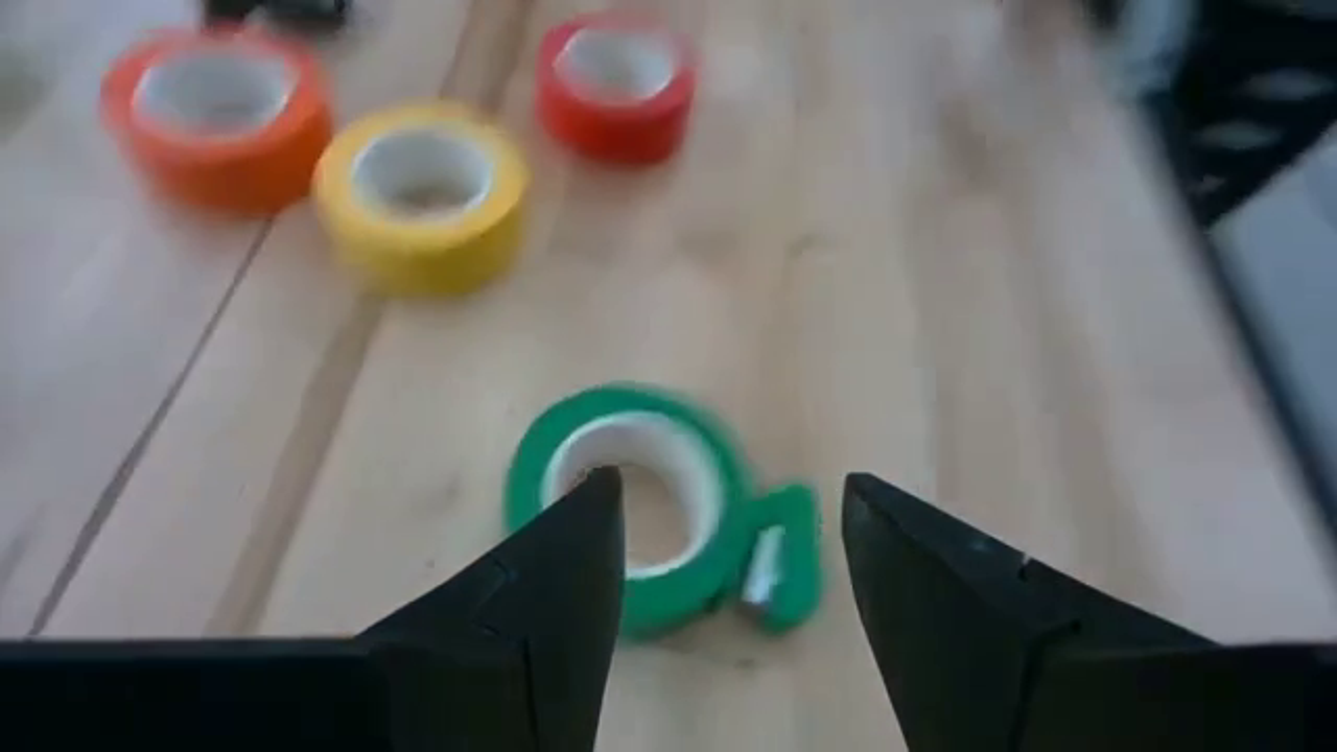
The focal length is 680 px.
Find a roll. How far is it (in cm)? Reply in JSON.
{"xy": [420, 170], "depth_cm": 21.8}
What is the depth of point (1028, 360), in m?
0.243
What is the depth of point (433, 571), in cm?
16.4
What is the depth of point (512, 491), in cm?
16.1
